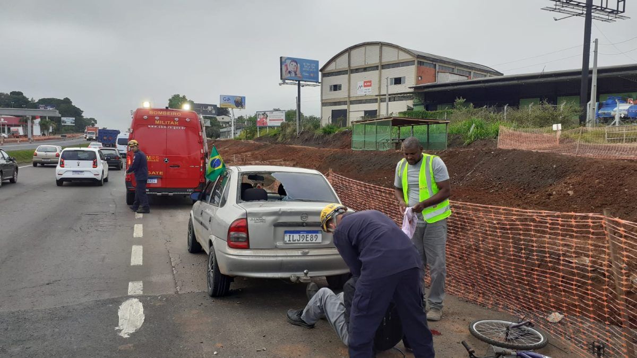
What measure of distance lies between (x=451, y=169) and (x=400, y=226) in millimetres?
8573

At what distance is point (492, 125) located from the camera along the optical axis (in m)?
22.7

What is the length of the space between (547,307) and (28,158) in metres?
39.0

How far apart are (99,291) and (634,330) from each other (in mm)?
5508

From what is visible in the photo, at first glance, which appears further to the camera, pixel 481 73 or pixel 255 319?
pixel 481 73

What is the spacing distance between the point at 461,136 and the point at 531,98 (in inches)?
856

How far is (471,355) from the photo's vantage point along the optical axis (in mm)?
3631

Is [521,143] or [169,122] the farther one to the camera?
[521,143]

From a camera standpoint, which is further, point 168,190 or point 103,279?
point 168,190

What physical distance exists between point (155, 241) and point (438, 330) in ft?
18.2

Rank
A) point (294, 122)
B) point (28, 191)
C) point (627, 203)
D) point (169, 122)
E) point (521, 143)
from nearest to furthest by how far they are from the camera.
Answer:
1. point (627, 203)
2. point (169, 122)
3. point (28, 191)
4. point (521, 143)
5. point (294, 122)

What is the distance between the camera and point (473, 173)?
14.0m

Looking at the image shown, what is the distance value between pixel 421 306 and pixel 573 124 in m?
25.8

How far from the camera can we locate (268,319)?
15.0 ft

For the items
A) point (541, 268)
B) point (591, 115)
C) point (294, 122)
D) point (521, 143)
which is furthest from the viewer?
point (294, 122)

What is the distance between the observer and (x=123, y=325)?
4320mm

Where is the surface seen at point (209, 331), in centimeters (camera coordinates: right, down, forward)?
(-101, 141, 422)

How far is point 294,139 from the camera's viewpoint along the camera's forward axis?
156ft

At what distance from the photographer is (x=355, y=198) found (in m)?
9.07

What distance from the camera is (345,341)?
3666 mm

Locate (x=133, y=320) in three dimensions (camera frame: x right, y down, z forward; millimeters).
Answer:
(-1800, 1374, 4457)

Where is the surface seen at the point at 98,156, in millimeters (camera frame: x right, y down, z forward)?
(-8601, -892, 17906)

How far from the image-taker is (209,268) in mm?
5281
